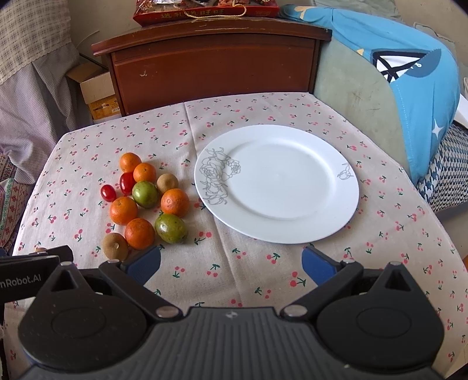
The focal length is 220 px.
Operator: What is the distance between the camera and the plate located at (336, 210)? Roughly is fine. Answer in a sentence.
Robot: Along the camera's viewing axis, the plate located at (336, 210) is 22 cm out.
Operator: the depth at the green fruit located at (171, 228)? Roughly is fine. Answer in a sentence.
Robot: From the viewpoint of this photo, the green fruit located at (171, 228) is 20 cm away.
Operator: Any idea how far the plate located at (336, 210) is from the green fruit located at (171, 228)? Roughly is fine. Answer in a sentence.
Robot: The 3D distance between the plate located at (336, 210) and the green fruit located at (171, 228) comes to 17 cm.
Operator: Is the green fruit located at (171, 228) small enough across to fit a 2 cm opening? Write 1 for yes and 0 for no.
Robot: 0
